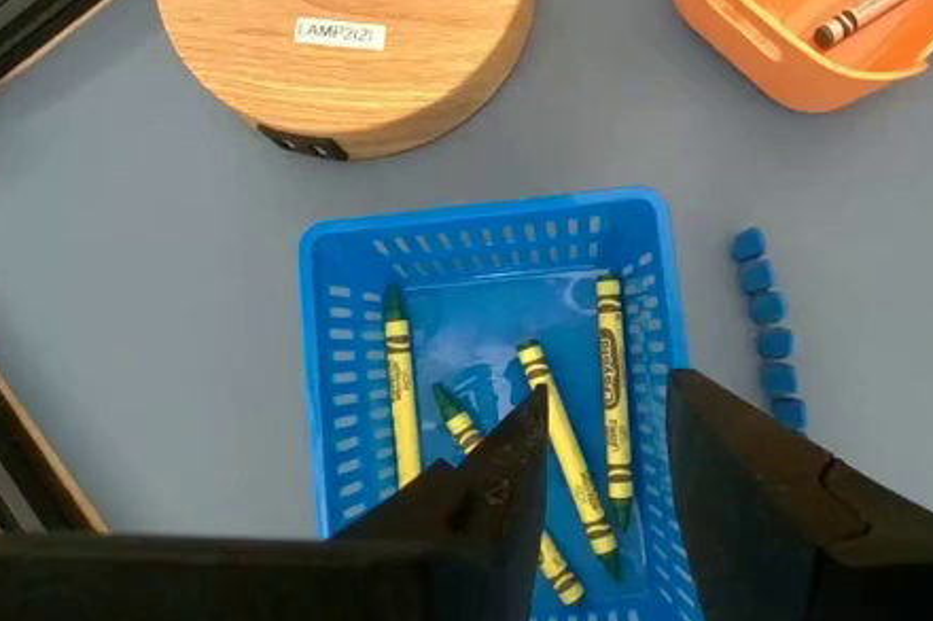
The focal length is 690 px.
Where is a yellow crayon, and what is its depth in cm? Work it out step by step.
Pixel: (577, 477)
Edge pixels: (526, 344), (618, 579)
Span in the image = sqrt((618 - 526)**2 + (579 - 344)**2) = 252 px
True span ~ 8.9 cm
Depth = focal length * true span / span in the image = 690 * 8.9 / 252 = 24.4 cm
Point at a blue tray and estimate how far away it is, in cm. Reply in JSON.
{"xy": [493, 265], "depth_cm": 25.0}
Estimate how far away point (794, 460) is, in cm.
7.3
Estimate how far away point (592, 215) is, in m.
0.21
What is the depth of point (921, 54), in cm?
21.9
